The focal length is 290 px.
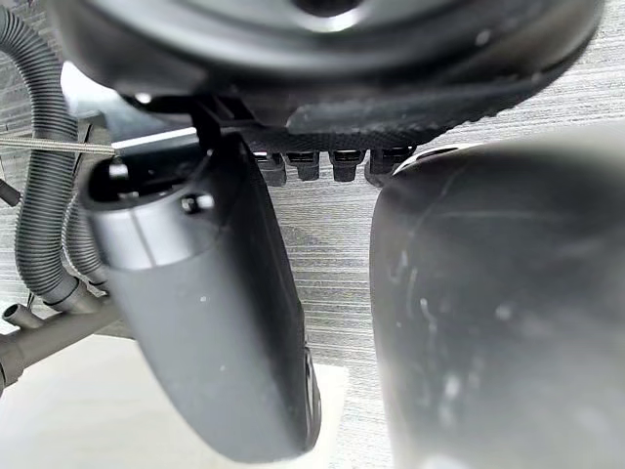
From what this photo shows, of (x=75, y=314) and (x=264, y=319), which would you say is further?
(x=75, y=314)

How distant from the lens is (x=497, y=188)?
3.08 inches

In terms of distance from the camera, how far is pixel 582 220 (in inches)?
2.68

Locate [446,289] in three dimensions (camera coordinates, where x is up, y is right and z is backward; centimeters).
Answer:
(-1.3, 3.3, -7.6)

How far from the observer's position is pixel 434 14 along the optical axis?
0.138 feet

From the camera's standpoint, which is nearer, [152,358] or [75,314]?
[152,358]

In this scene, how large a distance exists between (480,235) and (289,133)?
0.055 metres

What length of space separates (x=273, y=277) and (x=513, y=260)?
5.9 centimetres

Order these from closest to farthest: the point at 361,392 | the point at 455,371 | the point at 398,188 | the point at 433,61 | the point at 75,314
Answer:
1. the point at 433,61
2. the point at 455,371
3. the point at 398,188
4. the point at 75,314
5. the point at 361,392

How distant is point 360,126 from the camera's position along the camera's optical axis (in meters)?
0.064

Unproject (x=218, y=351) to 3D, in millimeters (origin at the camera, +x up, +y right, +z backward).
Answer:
(-22, -20, -58)

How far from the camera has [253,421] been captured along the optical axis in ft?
0.226

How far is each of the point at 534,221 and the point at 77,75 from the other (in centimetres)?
10.1

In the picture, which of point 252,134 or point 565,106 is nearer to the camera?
point 252,134

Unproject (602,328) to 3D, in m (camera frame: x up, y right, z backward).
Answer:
(-0.019, 0.058, -0.060)

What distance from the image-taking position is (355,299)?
0.744m

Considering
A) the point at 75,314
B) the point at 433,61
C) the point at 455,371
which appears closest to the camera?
the point at 433,61

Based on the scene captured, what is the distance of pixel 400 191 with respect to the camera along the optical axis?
9.3cm

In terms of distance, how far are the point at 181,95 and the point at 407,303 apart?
0.070 metres

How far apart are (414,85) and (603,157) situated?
57 millimetres

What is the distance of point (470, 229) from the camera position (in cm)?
7.9

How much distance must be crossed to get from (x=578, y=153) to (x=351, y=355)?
0.780 metres

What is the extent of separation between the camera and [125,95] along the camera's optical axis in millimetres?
51
